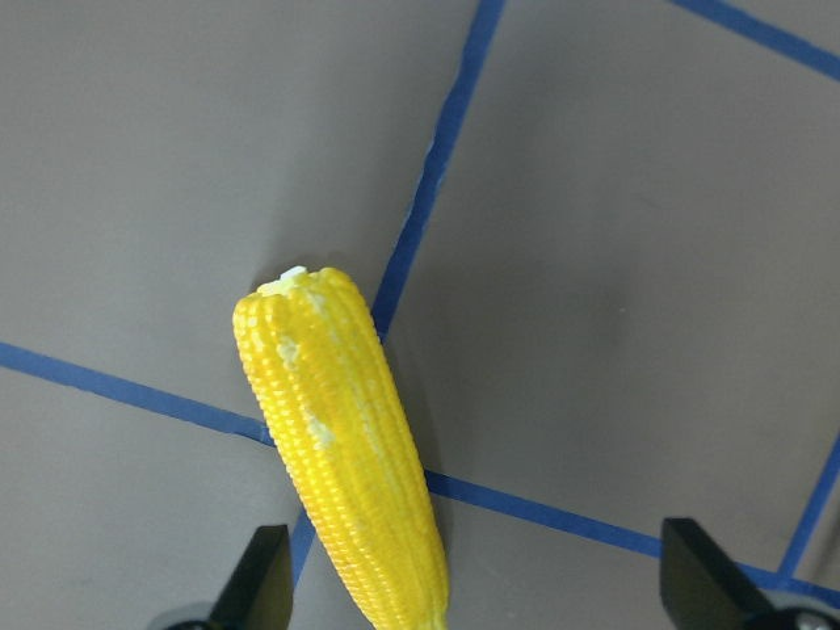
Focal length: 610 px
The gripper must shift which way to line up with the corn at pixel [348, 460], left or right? Left
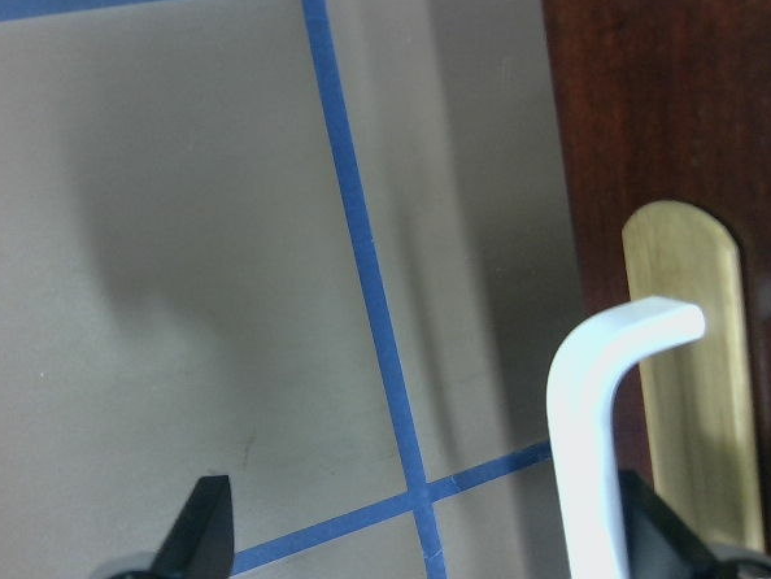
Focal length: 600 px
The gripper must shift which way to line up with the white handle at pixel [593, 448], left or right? Right
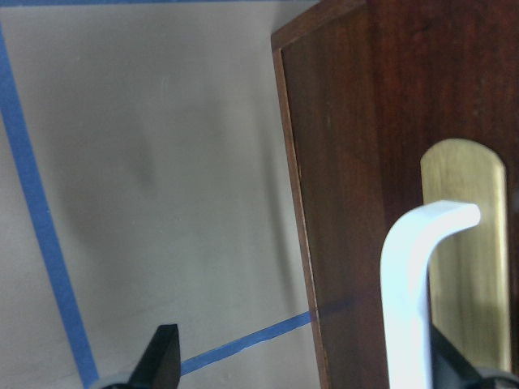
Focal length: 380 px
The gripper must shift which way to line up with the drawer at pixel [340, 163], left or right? Right
